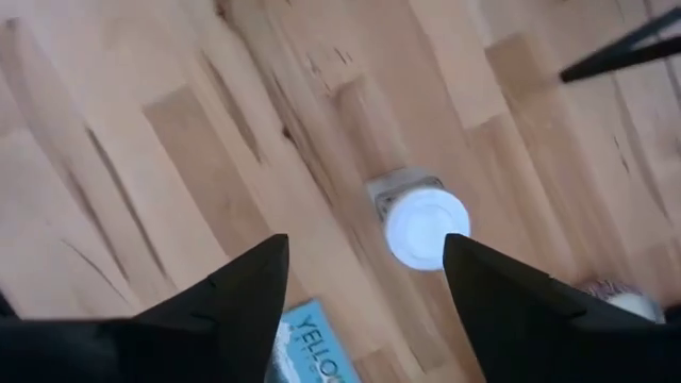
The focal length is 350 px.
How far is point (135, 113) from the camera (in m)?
0.279
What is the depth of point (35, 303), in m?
0.301
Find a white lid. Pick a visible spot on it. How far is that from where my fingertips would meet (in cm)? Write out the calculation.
Where the fingertips would meet: pixel (372, 247), depth ≈ 10.9 cm
White lid: pixel (427, 214), depth ≈ 18.3 cm
Forward = object depth - fingertip depth = 18.3 - 10.9 = 7.4 cm
Right of the fingertips ≈ 3.6 cm
Down from the fingertips ≈ -0.5 cm
Straight-line distance = sqrt(forward^2 + right^2 + down^2) = sqrt(7.4^2 + 3.6^2 + (-0.5)^2) = 8.2 cm
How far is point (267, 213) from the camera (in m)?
0.292
